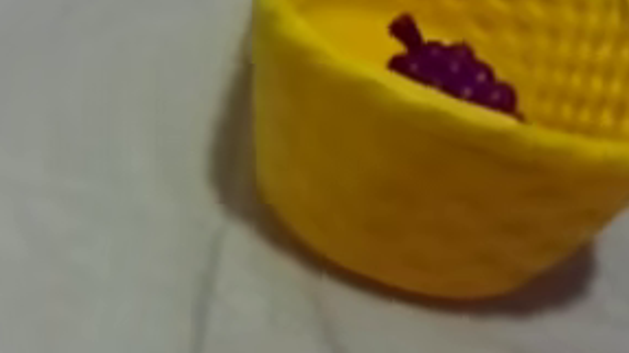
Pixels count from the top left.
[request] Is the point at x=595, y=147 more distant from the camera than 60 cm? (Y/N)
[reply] N
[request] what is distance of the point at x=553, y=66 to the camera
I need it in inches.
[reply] roughly 17.2 in
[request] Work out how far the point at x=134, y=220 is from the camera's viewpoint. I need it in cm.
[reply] roughly 33.3 cm
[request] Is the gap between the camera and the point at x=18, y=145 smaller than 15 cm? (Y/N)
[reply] N
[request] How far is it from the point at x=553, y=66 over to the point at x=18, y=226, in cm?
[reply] roughly 28.0 cm
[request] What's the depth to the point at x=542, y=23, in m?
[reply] roughly 0.444 m
